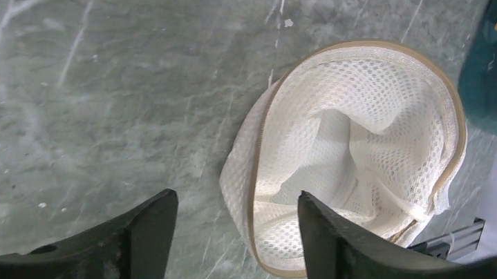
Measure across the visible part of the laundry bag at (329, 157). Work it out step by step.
Real size ≈ 17.0 cm
Edge pixels: (221, 190), (463, 118)
Apparent size = √((463 − 221)² + (190 − 118)²) = 252 px
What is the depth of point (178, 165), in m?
0.210
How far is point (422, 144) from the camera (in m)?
0.218
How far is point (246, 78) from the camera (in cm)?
22.2
